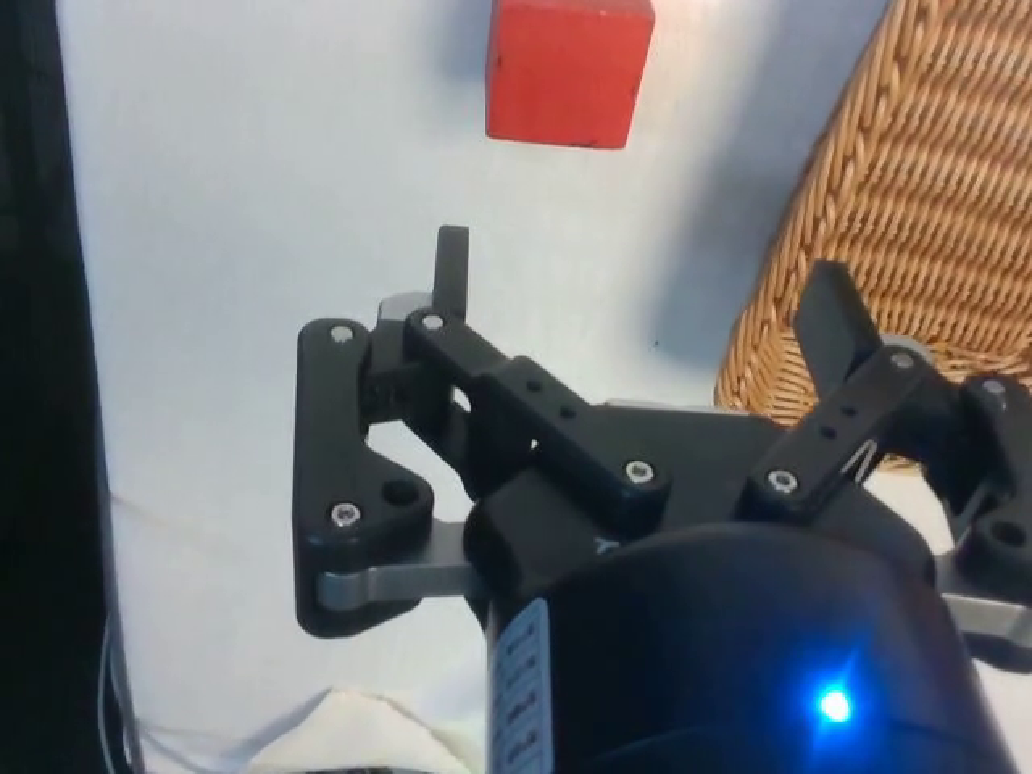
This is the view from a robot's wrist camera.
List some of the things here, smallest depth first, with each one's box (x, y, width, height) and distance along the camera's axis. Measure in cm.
1. red block: [487, 0, 168, 148]; 32.4 cm
2. wicker basket: [716, 0, 316, 424]; 40.2 cm
3. beige cloth: [242, 690, 242, 84]; 70.1 cm

